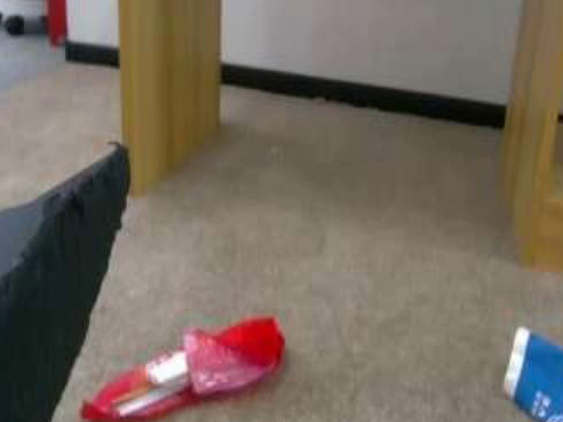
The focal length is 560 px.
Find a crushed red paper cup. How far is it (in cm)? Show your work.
Position in the image: (222, 361)
Opposite edges: (84, 402), (283, 338)
Size in pixels = sqrt((283 - 84)**2 + (402 - 338)**2) = 209 px
True size ~ 21.5 cm
Distance = focal length * true size / size in pixels = 560 * 21.5 / 209 = 57.6 cm
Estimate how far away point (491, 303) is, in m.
0.79
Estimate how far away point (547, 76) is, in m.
0.84
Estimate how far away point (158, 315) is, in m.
0.72
